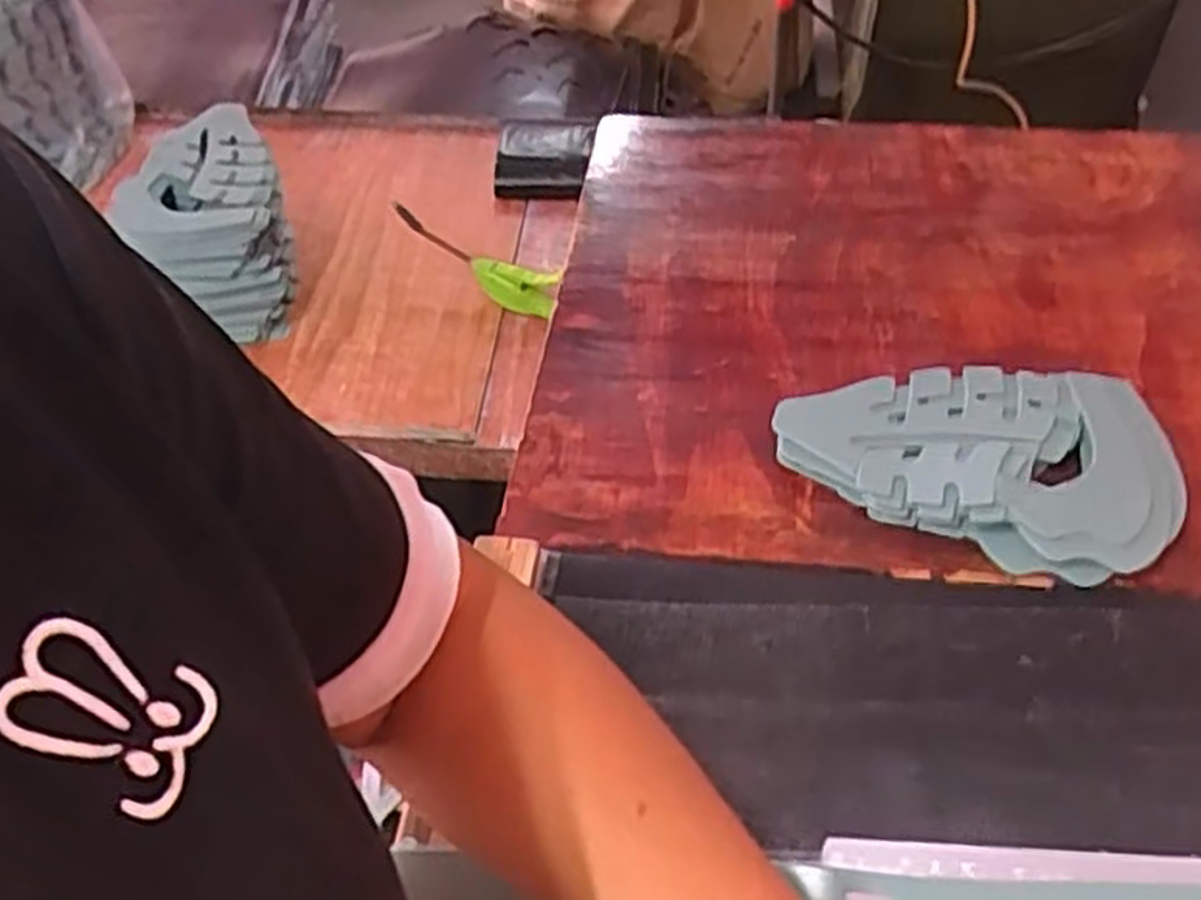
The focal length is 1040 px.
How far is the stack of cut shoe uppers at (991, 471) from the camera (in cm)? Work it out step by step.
Edges: (776, 460), (1187, 484)
Physical size ≈ 22.1 cm
Size in the image = √((1187 − 776)² + (484 − 460)²) = 412 px
Depth = focal length × physical size / size in the image = 1040 × 22.1 / 412 = 55.8 cm
